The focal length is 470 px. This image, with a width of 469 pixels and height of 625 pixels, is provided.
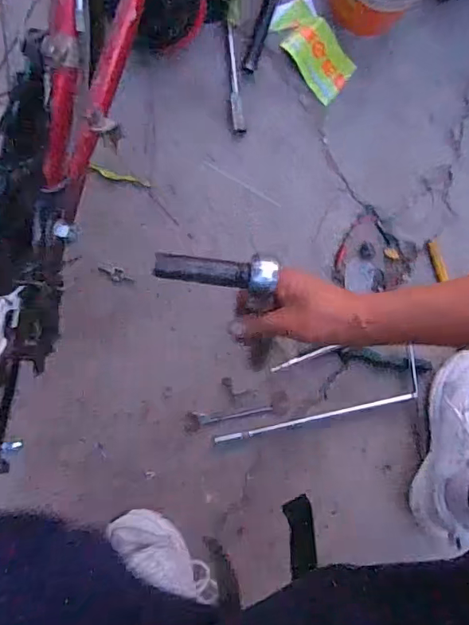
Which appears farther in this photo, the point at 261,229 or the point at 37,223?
the point at 261,229

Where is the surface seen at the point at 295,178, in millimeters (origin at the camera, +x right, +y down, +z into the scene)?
(84, -185, 642)

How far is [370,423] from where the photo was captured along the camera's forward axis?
2.222 feet

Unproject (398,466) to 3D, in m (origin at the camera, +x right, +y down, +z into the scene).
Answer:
(0.236, 0.221, 0.664)

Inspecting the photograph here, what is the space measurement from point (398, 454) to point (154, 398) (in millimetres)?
358

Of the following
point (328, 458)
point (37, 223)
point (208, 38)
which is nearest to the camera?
point (37, 223)

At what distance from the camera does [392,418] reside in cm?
67.0

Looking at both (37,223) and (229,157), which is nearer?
(37,223)

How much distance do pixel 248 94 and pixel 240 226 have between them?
175 mm

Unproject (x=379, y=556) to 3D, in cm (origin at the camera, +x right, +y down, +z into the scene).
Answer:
(20.1, 33.9, 64.1)

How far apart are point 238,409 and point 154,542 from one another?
0.662 feet

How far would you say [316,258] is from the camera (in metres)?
0.656

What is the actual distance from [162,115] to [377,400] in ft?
1.618

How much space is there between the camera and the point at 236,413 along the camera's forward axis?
0.638 metres

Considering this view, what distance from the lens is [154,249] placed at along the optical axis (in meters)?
0.628

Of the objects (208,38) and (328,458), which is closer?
(208,38)

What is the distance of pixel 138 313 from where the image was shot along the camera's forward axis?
0.644 metres

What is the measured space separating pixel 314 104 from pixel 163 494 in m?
0.577

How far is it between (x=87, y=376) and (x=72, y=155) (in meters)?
0.383

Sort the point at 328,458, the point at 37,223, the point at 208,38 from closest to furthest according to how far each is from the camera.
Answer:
the point at 37,223 < the point at 208,38 < the point at 328,458

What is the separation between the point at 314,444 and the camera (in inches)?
27.00

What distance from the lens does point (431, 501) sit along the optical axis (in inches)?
24.32

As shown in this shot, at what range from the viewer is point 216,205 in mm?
637
